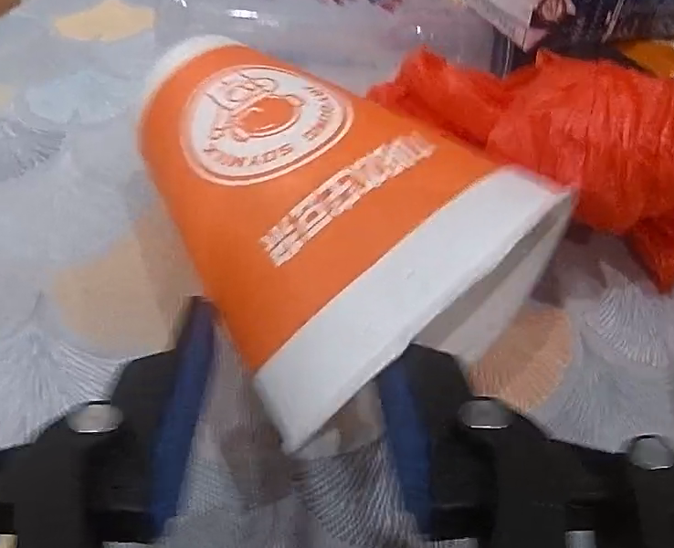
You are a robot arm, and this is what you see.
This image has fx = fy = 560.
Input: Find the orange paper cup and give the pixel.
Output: (331, 206)
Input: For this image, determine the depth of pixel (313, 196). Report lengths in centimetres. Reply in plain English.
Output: About 11.8 cm from the camera.
